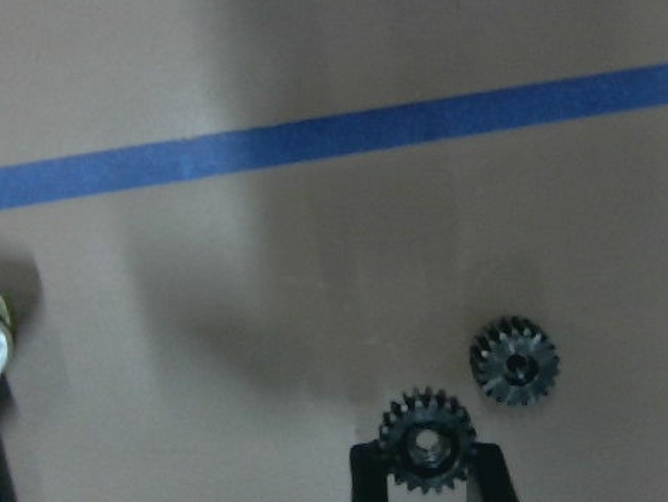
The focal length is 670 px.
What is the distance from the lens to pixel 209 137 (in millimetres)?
166

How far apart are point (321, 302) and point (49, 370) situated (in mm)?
72

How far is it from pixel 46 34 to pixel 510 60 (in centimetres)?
11.1

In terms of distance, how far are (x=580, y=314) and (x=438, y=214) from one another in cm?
5.2

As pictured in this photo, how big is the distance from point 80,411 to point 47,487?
2.4 centimetres

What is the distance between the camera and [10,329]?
0.157m

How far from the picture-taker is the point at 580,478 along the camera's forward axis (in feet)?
0.657

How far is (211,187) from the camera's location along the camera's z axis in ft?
0.557

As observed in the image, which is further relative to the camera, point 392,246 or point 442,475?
point 392,246

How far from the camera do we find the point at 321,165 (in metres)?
0.171

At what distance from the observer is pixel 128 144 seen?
0.166 meters

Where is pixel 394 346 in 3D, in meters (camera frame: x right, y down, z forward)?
(0.017, 0.027, 0.185)

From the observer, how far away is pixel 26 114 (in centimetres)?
16.2

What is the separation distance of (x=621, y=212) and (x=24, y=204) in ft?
0.503

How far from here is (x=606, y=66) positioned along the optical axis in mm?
166

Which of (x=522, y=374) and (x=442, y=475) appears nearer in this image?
(x=442, y=475)

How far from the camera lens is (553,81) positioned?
166 mm

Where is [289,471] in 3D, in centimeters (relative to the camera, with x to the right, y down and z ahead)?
(-1.3, 6.4, 19.6)

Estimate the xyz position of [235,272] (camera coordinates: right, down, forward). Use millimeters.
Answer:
(-26, 6, 177)
